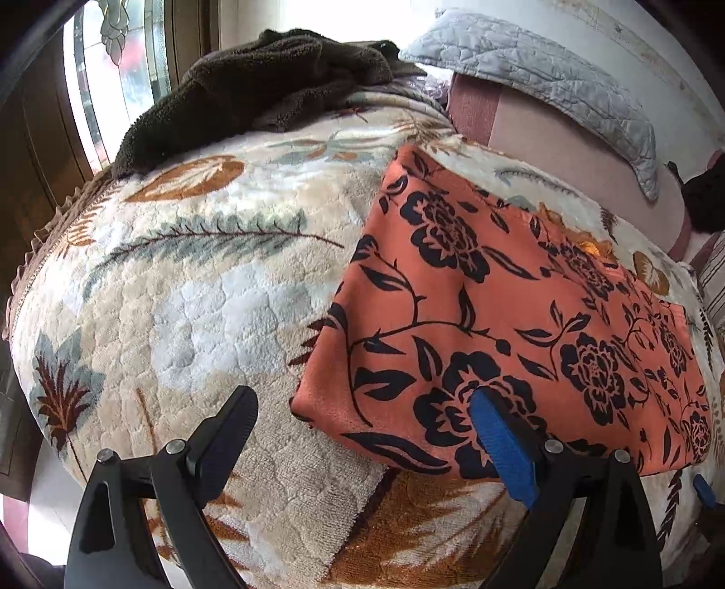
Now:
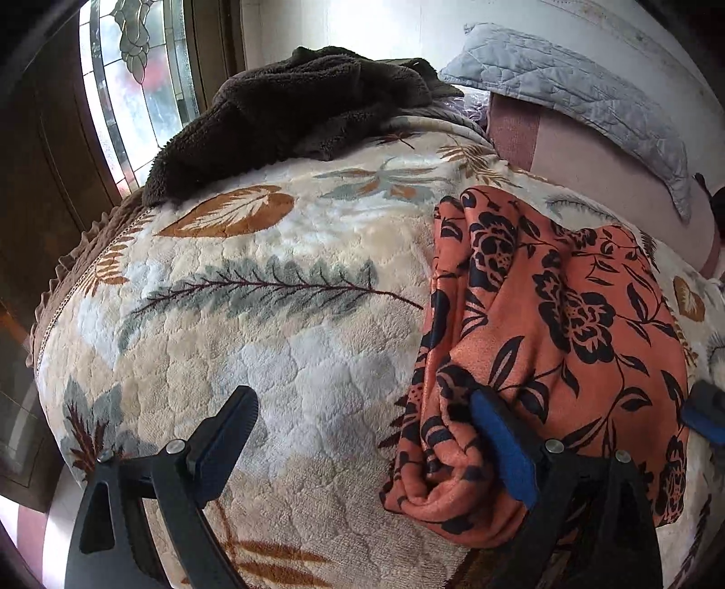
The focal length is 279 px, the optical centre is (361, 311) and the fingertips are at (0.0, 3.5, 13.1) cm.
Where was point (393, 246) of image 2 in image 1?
[323, 198]
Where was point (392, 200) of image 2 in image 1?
[331, 162]
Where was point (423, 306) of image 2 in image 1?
[345, 245]
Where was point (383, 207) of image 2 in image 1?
[321, 167]
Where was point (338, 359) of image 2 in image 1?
[260, 289]
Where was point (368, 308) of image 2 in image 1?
[292, 248]
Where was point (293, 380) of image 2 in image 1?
[220, 307]
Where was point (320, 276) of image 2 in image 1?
[256, 225]
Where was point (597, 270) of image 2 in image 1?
[530, 232]
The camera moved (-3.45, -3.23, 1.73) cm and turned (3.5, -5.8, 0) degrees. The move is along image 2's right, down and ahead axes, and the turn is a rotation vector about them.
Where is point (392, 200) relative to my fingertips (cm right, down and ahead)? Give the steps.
In image 1: (331, 162)
Lens distortion: too large to triangulate
Estimated depth: about 26.2 cm
Right of the camera: about 3.1 cm
Down from the camera: about -11.1 cm
Offset = (right, down, depth) - fingertips = (3.1, -11.1, 26.2) - (0.0, 3.5, 13.1) = (3.1, -14.6, 13.1) cm
Would the fingertips close on that exact spot? no
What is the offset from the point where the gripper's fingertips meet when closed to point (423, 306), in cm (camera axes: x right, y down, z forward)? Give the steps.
In image 1: (345, 245)
Lens distortion: small
With the camera's turn undone = (345, 245) rotated by (-3.5, 5.8, 0) degrees = (373, 263)
Shift in x = 373 - 423 = -50 px
Pixels from centre = 373 - 361 = 12 px
Depth = (focal length * move right - pixels from centre * move ahead) / shift = (279 * (-3.45) - 12 * 1.73) / (-50) = (-962.55 - 20.76) / (-50) = -983.31 / (-50) = 19.7 cm
Right of the camera = (x - centre x) * depth / focal length = (423 - 361) * 19.7 / 279 = 4.4 cm
Down from the camera = (y - centre y) * depth / focal length = (306 - 311) * 19.7 / 279 = -0.4 cm
Offset = (right, down, depth) - fingertips = (4.4, -0.4, 19.7) - (0.0, 3.5, 13.1) = (4.4, -3.9, 6.6) cm
Would the fingertips close on that exact spot? no
